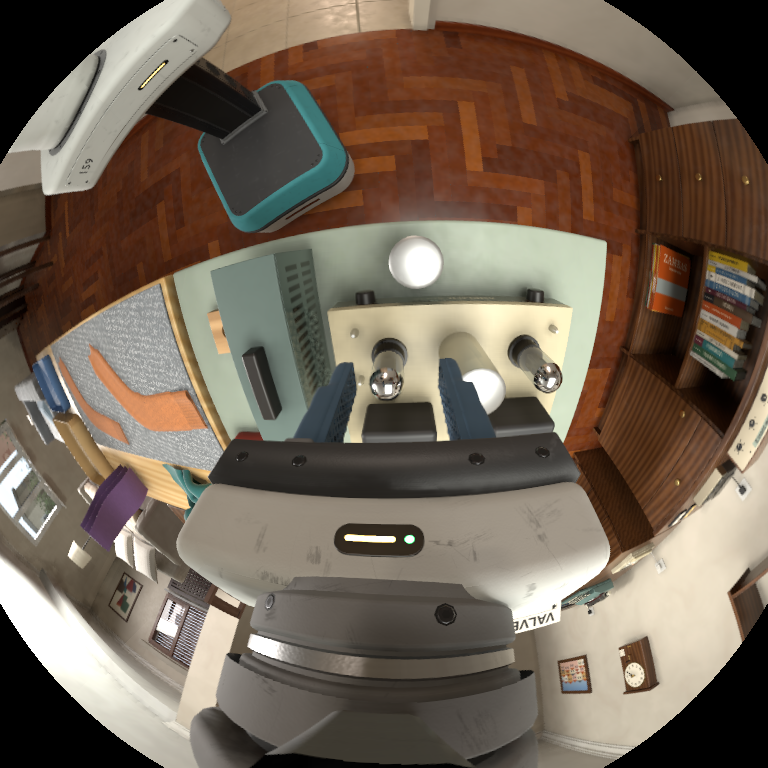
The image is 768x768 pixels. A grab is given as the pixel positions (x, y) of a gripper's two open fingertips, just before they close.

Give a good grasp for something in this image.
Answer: [[387, 283], [443, 237]]

